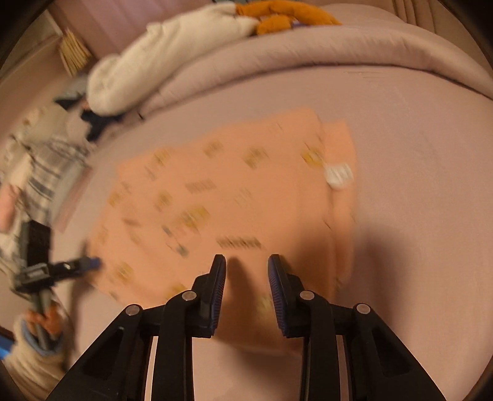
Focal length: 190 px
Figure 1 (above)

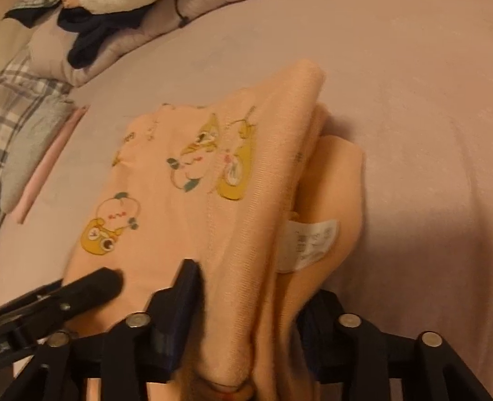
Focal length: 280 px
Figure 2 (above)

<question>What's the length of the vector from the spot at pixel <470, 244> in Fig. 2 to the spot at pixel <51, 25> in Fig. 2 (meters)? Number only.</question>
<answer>0.888</answer>
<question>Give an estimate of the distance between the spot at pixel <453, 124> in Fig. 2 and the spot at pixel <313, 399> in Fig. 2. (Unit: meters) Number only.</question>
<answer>0.130</answer>
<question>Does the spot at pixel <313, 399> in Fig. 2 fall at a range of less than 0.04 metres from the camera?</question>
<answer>no</answer>
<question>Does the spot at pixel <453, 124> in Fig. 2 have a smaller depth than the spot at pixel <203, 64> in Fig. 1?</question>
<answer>yes</answer>
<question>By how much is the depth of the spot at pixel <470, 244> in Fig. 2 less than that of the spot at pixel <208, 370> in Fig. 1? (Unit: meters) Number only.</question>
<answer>0.024</answer>
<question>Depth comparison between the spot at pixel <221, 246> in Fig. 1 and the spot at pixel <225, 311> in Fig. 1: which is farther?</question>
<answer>spot at pixel <221, 246> in Fig. 1</answer>
